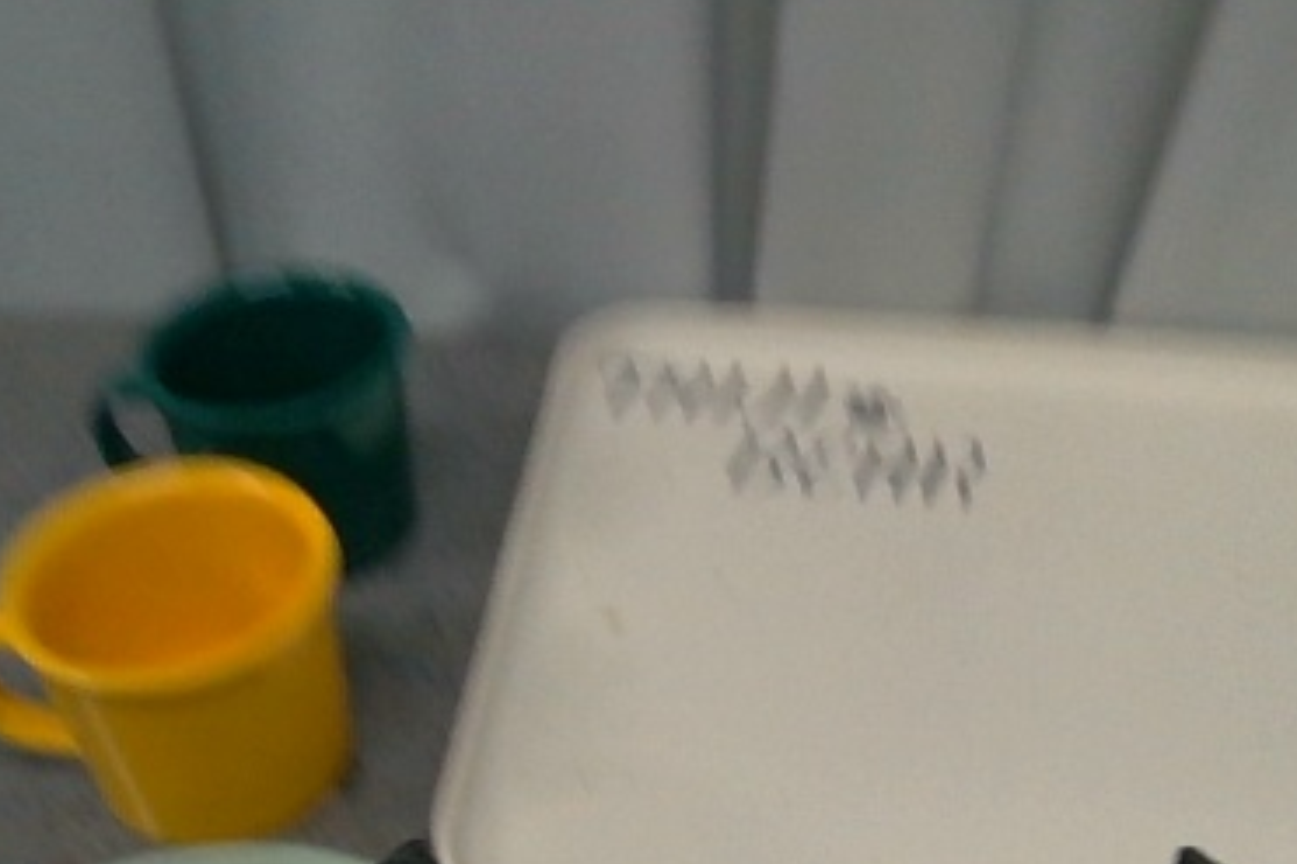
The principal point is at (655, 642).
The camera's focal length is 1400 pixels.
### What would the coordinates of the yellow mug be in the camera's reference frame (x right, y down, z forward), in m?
(-0.126, -0.012, 0.356)

